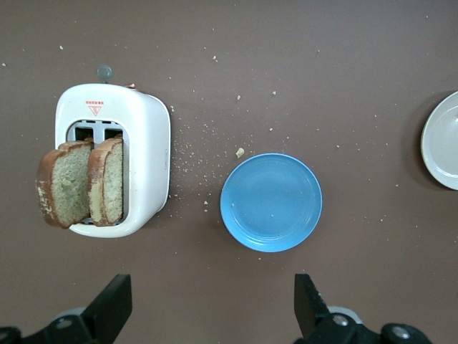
- which direction should the robot hand go, and how much, to face the slice at (61,183) straight on
Use millimeters. Don't use digits.
- left by one hundred ninety-seven millimetres, up by thirty-seven millimetres
- What forward distance along the tool axis separates the fingertips from the slice at (61,183), in millimeters? Don't use digits.
- one hundred seventy-four millimetres
- Looking at the image, how far left or right of the fingertips is the blue plate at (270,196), in millimeters? Don't use digits.
- right by eighty-eight millimetres
- What depth does the camera see the white toaster at, in millimeters? Don't use digits.
- three hundred seventy-five millimetres
- Give the depth of the blue plate relative to the camera. Use millimeters. Don't use digits.
- five hundred fifty-four millimetres
- In image space from the wrist cam, does the gripper go up or down toward the white toaster?
- up
